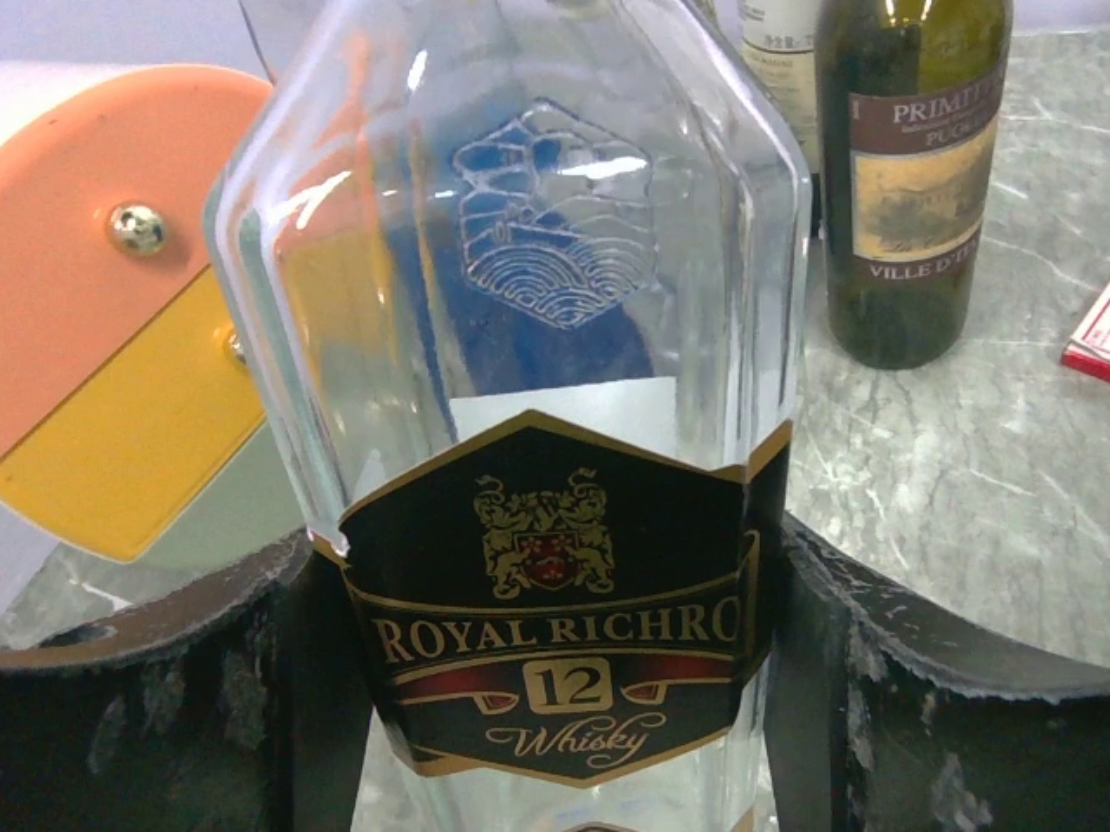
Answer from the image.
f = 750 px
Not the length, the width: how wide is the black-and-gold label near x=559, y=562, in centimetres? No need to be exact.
6 centimeters
